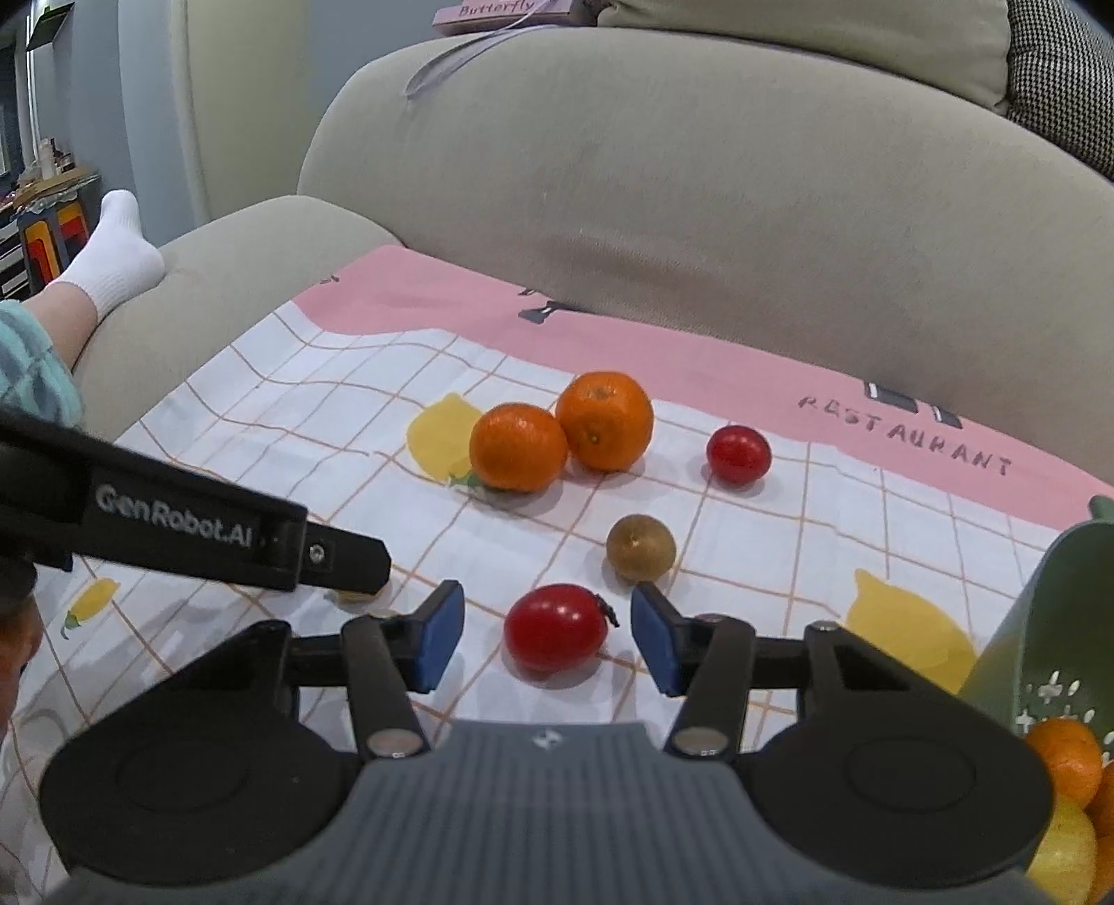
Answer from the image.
in this photo, which way does the white sock have to slide to end up at the red tomato at (x=740, y=457): right or left?
right
Answer right or left: where is the red tomato at (x=740, y=457) relative to the red fruit at (x=555, y=630) in the photo?
right
Which way does the red tomato at (x=740, y=457) have to go in the picture to reach the white sock? Up or down?
up
Assuming the yellow fruit at (x=438, y=435) stays put, should the red fruit at (x=555, y=630) be carried down or up in the picture to reach it?
up
Imagine someone sliding the yellow fruit at (x=438, y=435) over to the red tomato at (x=740, y=457). Right or left, in the image?
right
Measured from the camera, is the yellow fruit at (x=438, y=435) farther or closer than the red fruit at (x=555, y=630)?
farther
Look at the white sock. Is the red fruit at (x=555, y=630) farther from the camera than that, or closer?
closer
Is the red fruit at (x=555, y=630) under 2 cm across?
no
